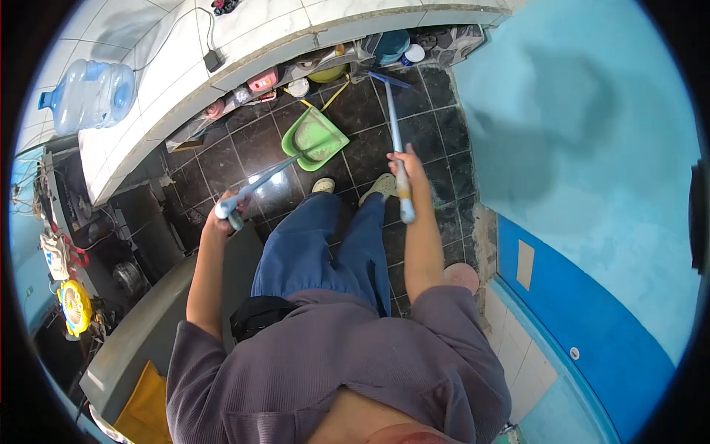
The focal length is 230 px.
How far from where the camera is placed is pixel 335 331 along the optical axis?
26.7cm

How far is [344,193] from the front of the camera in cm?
134.4

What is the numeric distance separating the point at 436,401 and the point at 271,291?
399mm

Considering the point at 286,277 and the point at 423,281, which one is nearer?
the point at 423,281

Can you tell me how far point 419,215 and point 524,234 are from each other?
1.021 m

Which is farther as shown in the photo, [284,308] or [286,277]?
[286,277]

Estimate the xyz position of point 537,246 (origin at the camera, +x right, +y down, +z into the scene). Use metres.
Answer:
(0.952, 0.159, 0.945)

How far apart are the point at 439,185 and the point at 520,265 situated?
30.31 inches

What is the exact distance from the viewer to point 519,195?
93.1 cm

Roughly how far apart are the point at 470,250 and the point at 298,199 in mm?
1272

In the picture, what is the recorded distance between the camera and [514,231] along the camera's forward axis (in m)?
1.187

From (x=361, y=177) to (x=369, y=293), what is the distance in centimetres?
90.3

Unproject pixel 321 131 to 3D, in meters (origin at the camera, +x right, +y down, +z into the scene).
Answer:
(-0.203, -0.449, 1.136)

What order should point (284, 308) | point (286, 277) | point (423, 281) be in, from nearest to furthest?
1. point (284, 308)
2. point (423, 281)
3. point (286, 277)

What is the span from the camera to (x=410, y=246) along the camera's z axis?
46.6 cm

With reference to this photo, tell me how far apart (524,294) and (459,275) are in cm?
57.3

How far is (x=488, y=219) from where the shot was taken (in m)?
1.430

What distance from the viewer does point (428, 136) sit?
1263mm

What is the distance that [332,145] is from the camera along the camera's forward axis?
46.18 inches

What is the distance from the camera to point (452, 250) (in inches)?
60.80

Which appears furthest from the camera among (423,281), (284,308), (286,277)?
(286,277)

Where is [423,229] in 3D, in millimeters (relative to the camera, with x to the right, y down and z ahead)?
(133, 26, 470)
